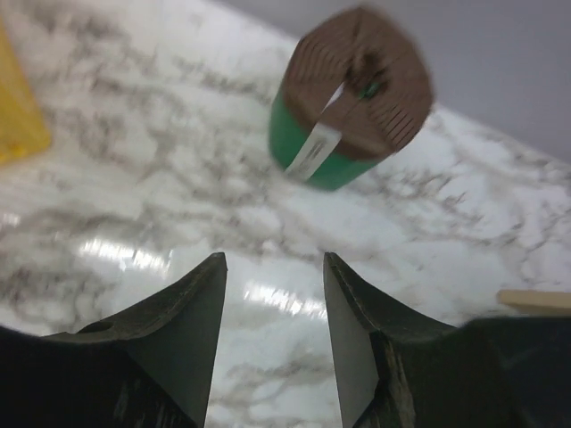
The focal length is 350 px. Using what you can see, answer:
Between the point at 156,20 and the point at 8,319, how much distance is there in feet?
0.95

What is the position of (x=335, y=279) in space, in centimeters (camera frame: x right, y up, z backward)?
(1.5, -2.1, -11.5)

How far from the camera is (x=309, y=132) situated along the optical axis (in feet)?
0.82

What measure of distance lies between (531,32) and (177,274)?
14.24 inches

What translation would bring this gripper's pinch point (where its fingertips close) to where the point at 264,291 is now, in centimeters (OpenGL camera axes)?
(-1.5, -4.8, -16.7)

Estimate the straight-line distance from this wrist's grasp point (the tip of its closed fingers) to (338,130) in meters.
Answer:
0.12

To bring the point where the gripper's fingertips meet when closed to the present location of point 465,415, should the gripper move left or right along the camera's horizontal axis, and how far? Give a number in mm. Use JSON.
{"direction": "right", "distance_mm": 26}

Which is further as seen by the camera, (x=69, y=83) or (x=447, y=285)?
(x=447, y=285)

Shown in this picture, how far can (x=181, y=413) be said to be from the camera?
8.8 cm

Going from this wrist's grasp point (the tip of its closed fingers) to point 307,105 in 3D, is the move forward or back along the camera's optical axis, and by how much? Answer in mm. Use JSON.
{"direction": "forward", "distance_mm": 87}

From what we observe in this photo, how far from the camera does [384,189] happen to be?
36.1 cm

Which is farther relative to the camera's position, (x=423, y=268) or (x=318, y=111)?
(x=423, y=268)

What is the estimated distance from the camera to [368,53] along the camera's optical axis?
0.825 ft

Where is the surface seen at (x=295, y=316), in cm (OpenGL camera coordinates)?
(0.7, -9.2, -31.9)

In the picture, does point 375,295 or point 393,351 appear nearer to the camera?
point 393,351

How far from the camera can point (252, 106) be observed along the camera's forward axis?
0.34 m

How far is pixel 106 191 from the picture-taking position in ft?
0.98

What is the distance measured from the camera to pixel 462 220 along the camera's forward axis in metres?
0.38

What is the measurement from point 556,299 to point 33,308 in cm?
44.2

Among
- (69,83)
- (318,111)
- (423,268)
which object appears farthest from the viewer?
(423,268)

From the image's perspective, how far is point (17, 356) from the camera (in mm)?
40

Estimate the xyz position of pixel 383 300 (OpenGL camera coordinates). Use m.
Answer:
(0.025, -0.022, -0.092)

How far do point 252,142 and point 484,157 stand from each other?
0.872ft

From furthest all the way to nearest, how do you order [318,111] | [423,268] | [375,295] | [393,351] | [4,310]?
[423,268] > [4,310] > [318,111] > [375,295] > [393,351]

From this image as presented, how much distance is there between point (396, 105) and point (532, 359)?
244mm

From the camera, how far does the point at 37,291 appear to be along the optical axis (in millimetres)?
275

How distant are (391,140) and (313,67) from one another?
74mm
